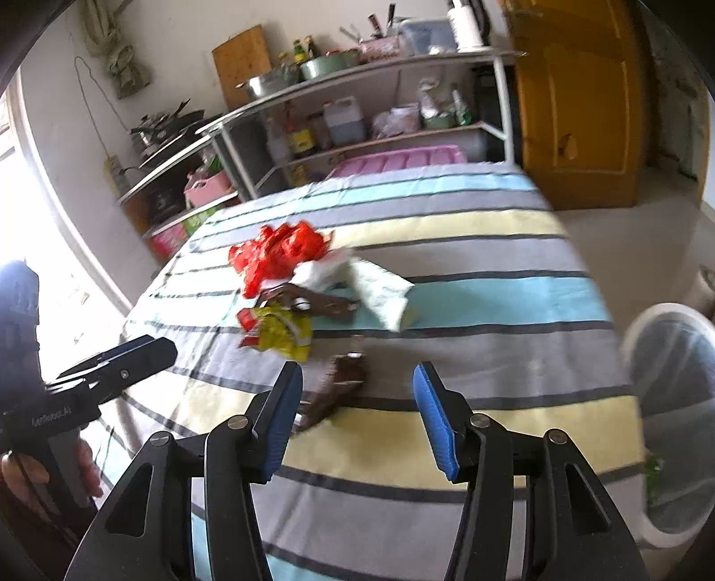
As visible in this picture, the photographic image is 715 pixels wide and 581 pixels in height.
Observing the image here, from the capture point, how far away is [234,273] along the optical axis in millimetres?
307

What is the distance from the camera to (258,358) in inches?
7.97

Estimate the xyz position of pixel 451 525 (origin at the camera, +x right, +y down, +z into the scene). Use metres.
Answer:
(0.046, 0.107, 0.092)

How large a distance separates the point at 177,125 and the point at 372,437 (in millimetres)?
1292

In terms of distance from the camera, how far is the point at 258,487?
129mm

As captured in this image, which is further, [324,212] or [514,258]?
[324,212]

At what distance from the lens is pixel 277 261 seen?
0.236 m

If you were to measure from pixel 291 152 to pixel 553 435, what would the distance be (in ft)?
4.354

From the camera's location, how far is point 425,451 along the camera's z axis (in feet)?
0.410

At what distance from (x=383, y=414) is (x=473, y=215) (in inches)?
8.44

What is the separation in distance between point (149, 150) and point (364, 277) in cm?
131.5

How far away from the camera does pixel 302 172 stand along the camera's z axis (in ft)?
4.007

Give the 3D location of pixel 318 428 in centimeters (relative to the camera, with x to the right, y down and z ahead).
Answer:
(-2.2, 7.6, 15.0)

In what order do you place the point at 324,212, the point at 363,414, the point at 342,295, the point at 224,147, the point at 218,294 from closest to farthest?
1. the point at 363,414
2. the point at 342,295
3. the point at 218,294
4. the point at 324,212
5. the point at 224,147

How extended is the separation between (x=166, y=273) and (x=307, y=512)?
435 mm

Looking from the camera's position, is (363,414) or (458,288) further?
(458,288)

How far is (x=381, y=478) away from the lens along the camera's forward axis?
0.395 ft

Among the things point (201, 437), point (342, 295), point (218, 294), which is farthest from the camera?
point (218, 294)

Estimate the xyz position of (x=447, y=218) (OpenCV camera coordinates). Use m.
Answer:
(0.094, -0.084, 0.263)

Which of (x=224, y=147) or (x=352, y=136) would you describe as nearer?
(x=224, y=147)

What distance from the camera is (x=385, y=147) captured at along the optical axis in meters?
1.083

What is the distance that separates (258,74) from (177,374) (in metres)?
1.349

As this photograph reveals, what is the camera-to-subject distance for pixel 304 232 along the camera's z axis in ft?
0.728
